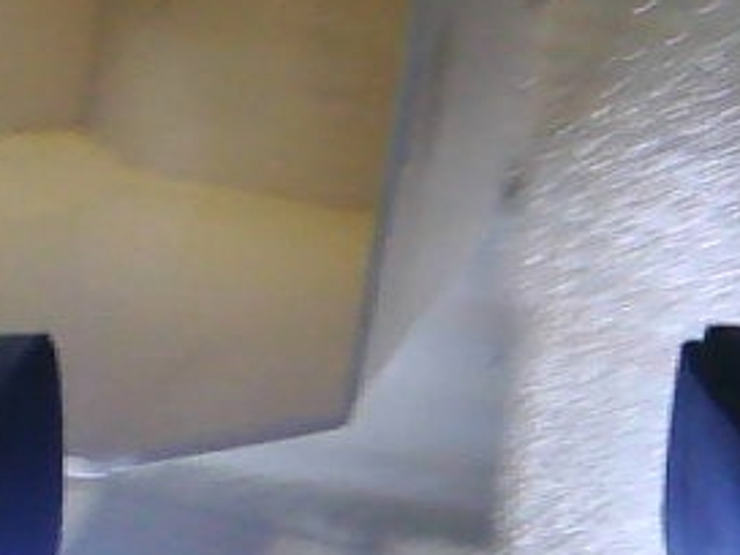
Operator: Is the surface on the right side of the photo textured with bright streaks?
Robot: Yes, it is.
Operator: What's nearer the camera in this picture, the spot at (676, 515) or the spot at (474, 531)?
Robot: the spot at (676, 515)
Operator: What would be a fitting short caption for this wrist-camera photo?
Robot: Blurry close-up of a tan, box-like shape
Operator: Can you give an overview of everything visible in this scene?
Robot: A tan, box-like shape with a yellowish band fills much of the left side, next to smooth grey-white surfaces. A pale, rough-looking surface with shiny streaks is on the right. Dark blue gripper fingers show at the lower left and right edges, and the whole image is blurry.
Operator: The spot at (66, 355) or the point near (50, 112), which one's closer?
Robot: It's the spot at (66, 355).
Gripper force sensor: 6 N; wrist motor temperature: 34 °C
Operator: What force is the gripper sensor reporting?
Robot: 6 N
